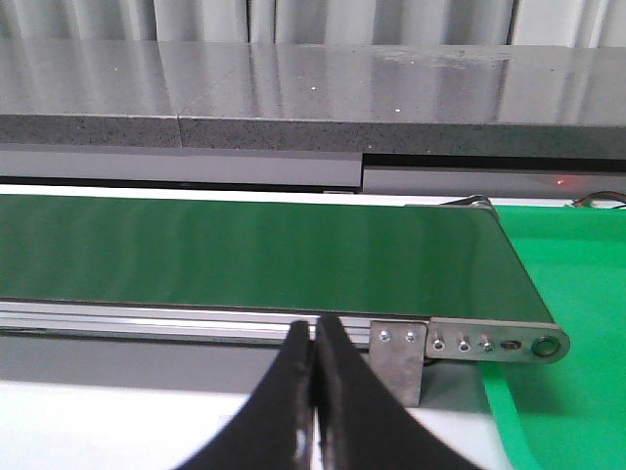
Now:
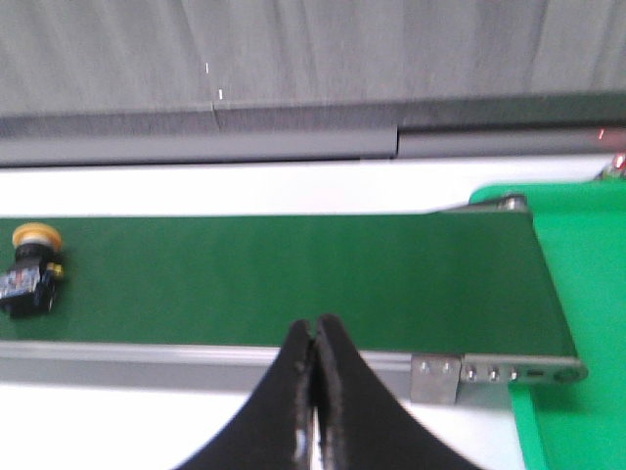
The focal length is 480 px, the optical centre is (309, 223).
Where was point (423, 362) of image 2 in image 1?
[383, 329]
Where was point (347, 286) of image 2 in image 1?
[301, 258]
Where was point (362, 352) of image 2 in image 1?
[313, 315]
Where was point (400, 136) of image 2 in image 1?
[364, 170]
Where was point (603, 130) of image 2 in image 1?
[561, 173]
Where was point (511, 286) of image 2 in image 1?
[480, 264]
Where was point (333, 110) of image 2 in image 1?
[299, 130]
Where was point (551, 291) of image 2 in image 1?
[523, 270]
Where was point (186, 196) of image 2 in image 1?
hidden
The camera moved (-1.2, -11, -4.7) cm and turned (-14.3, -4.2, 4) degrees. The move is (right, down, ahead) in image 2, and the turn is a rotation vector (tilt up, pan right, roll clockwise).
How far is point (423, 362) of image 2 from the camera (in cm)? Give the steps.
Same point in image 1: (383, 329)
Lens distortion: small
Corrected for the turn = (383, 329) rotated by (14.3, 4.2, -4) degrees = (421, 202)
Shift in y = 202 - 362 = -160 px
Pixels from centre = 202 - 223 = -21 px
Depth = (focal length * move down - pixels from centre * move ahead) / shift = (480 * (-11) - (-21) * (-4.7)) / (-160) = (-5280 - 98.7) / (-160) = -5378.7 / (-160) = 33.6 cm
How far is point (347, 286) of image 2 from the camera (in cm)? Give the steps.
Same point in image 1: (301, 258)
Lens distortion: small
Corrected for the turn = (301, 258) rotated by (14.3, 4.2, -4) degrees = (335, 136)
Shift in y = 136 - 286 = -150 px
Pixels from centre = 136 - 223 = -87 px
Depth = (focal length * move down - pixels from centre * move ahead) / shift = (480 * (-11) - (-87) * (-4.7)) / (-150) = (-5280 - 408.9) / (-150) = -5688.9 / (-150) = 37.9 cm
